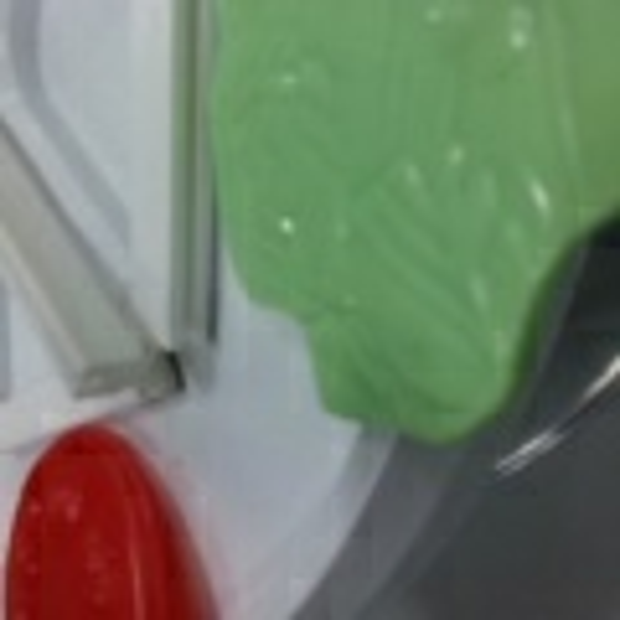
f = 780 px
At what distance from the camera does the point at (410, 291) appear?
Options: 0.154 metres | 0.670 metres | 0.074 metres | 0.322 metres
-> 0.074 metres
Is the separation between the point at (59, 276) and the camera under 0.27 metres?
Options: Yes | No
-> Yes
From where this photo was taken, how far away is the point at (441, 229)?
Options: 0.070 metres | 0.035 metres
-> 0.070 metres
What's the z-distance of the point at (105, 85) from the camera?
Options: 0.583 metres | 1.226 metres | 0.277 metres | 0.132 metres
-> 0.132 metres
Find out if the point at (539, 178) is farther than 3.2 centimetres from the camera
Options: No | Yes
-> Yes
